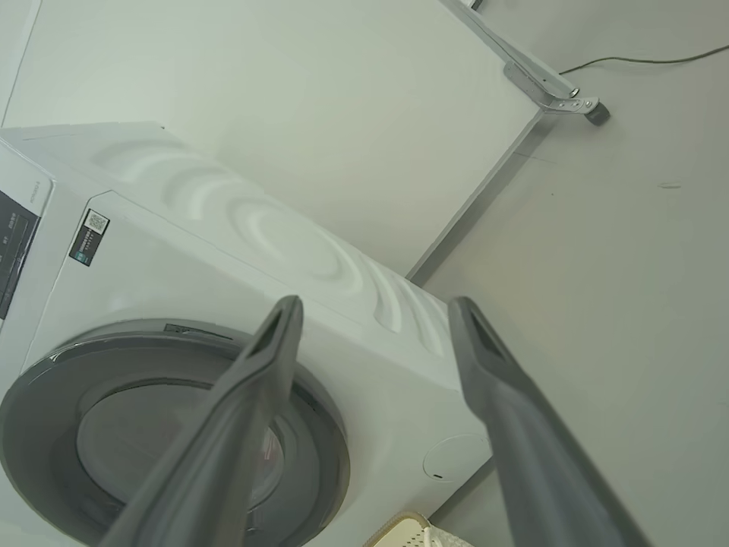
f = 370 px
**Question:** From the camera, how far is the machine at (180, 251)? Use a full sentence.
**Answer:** The z-distance from the camera to the machine at (180, 251) is 16.3 inches.

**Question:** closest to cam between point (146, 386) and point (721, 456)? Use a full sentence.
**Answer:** The nearer to the camera, of point (146, 386) and point (721, 456), is point (721, 456).

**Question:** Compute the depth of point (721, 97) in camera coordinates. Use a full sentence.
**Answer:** Along the camera's viewing axis, point (721, 97) is 24.8 inches out.

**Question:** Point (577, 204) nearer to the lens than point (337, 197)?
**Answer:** yes

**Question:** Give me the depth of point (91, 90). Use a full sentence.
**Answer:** Point (91, 90) appears at a camera distance of 32.5 inches.

